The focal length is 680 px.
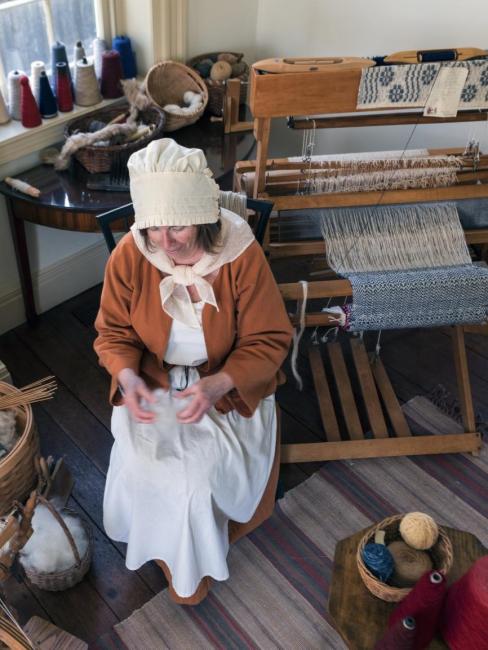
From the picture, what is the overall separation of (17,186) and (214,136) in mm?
826

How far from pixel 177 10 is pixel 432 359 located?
175cm

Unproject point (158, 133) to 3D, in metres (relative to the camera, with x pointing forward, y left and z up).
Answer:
(2.54, 0.32, 0.71)

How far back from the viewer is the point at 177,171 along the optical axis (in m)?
1.57

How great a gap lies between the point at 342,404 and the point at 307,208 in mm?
868

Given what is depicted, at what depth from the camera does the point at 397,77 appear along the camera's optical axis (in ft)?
6.15

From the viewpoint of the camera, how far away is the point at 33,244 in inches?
112

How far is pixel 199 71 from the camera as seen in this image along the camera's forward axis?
2818 millimetres

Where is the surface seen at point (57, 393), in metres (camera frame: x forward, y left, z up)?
(2.68, 0.73, -0.27)

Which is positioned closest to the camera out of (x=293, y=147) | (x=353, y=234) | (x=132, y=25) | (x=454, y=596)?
(x=454, y=596)

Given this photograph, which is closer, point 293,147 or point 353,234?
point 353,234

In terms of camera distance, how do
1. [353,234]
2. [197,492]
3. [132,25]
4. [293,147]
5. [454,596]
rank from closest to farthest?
[454,596]
[197,492]
[353,234]
[132,25]
[293,147]

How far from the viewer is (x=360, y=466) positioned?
8.12 ft

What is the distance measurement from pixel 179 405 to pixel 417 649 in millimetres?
877

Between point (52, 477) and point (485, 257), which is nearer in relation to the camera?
point (52, 477)

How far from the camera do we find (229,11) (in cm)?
295

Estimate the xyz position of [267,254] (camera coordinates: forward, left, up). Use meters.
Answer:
(2.19, -0.08, 0.23)

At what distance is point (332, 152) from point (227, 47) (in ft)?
2.26

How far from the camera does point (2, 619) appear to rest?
60.7 inches

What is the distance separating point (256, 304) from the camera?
6.06 ft

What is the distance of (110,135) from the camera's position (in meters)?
2.46

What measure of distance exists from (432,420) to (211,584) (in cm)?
108

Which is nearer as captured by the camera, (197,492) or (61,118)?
(197,492)
